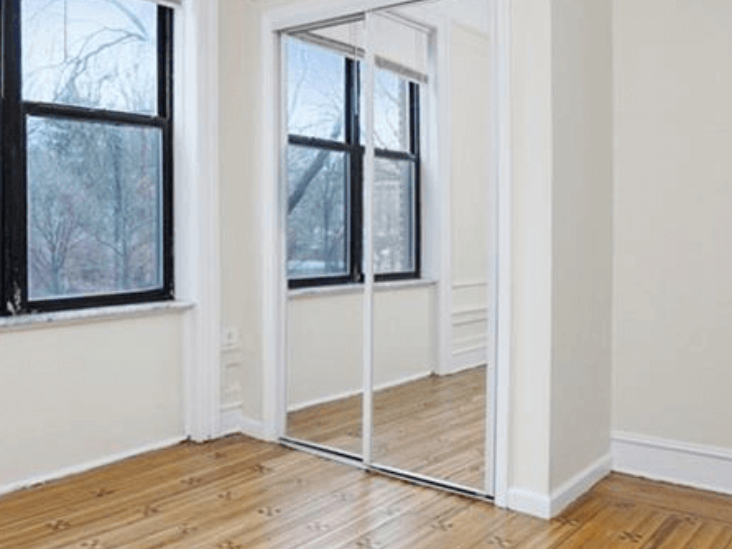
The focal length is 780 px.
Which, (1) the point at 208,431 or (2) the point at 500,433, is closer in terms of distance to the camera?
(2) the point at 500,433

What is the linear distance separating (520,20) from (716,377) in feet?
5.67

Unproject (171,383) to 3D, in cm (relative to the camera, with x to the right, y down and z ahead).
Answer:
(-99, 55, 394)

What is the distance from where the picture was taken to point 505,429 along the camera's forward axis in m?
3.30

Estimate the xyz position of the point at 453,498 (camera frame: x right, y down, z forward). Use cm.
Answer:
(35, 92, 340)

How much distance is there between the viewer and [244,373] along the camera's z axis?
4.24 meters

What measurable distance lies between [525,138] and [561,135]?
15cm

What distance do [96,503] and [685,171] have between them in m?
2.86

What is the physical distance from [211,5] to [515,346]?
88.5 inches

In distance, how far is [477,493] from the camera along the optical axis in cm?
340

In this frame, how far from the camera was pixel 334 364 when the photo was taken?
13.0 ft

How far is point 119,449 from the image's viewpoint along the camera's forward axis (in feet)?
12.1

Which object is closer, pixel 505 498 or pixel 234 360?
pixel 505 498

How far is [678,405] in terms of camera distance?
3616 millimetres

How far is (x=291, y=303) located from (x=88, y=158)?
4.12 ft

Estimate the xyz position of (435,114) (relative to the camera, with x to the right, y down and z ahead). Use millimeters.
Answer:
(289, -705, 3394)

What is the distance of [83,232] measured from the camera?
11.7 ft

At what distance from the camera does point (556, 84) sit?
3.14 m

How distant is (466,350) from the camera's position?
346 cm

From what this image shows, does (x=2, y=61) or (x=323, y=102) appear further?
(x=323, y=102)

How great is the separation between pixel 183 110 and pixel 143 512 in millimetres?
1932
